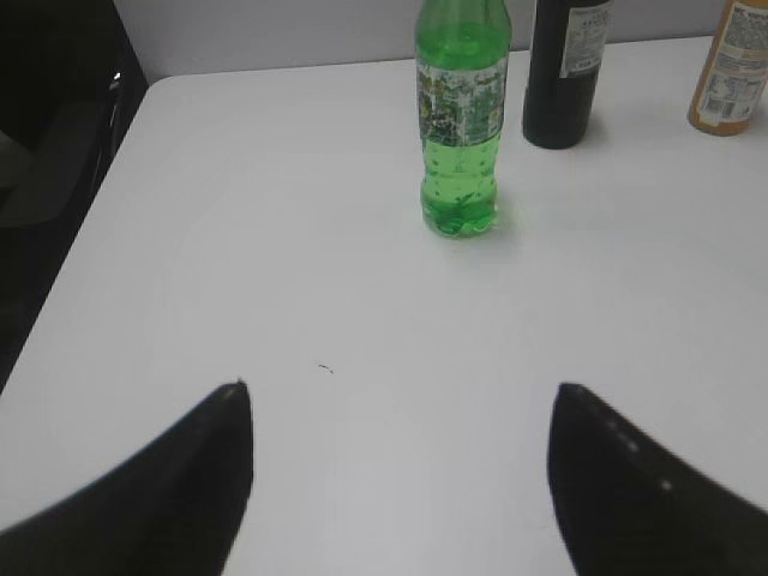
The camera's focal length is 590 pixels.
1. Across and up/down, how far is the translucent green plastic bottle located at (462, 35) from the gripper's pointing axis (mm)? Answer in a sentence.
The sideways and vertical offset from the gripper's axis to the translucent green plastic bottle located at (462, 35) is 41 millimetres to the right and 81 millimetres up.
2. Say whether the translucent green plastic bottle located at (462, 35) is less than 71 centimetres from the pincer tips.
Yes.
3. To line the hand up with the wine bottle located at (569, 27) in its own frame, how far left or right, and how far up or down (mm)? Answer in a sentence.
To line the gripper up with the wine bottle located at (569, 27) in its own frame, it should move 136 millimetres to the right and 89 millimetres up.
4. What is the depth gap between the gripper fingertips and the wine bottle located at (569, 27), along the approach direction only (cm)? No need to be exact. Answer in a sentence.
The axial distance from the jaws to the wine bottle located at (569, 27) is 39 centimetres.
